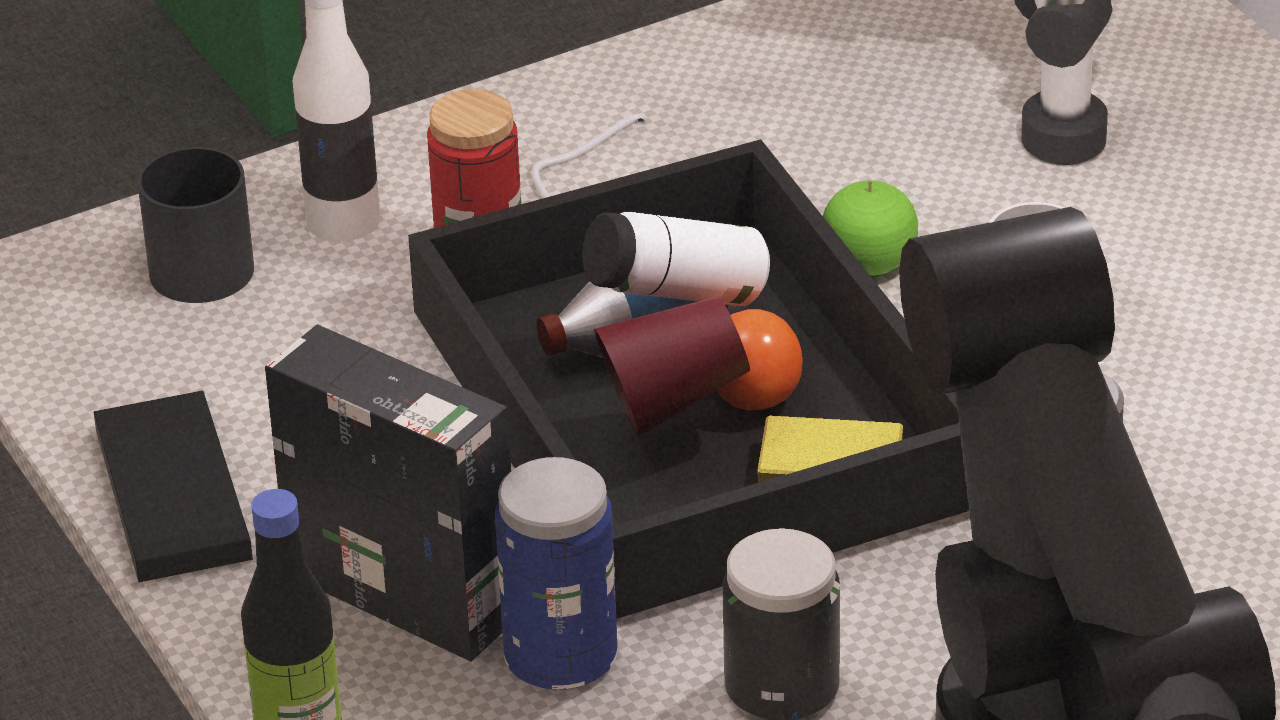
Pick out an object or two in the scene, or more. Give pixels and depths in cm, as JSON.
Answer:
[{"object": "bottle", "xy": [287, 622], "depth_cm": 270.7}, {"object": "jar", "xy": [472, 156], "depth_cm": 315.6}]

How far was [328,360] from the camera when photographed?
285.5 centimetres

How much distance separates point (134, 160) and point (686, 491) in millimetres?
1831

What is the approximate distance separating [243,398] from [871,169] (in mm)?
568

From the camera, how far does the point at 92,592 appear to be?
4129mm

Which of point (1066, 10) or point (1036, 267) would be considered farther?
point (1066, 10)

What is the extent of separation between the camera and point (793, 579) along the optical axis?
2779mm

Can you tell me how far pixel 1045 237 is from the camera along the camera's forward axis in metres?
2.665

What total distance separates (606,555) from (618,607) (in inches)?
4.52

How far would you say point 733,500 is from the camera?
9.542 feet

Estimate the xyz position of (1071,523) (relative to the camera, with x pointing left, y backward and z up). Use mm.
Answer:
(-281, -2666, -106)

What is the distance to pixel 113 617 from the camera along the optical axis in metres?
4.098

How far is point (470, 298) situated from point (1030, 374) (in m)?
0.679

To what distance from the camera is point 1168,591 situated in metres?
2.669

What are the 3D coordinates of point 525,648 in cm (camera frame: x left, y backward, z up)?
(8.0, -284.6, -20.0)

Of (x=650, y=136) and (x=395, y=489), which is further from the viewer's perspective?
(x=650, y=136)

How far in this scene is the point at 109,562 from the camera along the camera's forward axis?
298.9 centimetres

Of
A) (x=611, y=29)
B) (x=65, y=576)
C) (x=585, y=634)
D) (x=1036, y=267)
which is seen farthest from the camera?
(x=611, y=29)
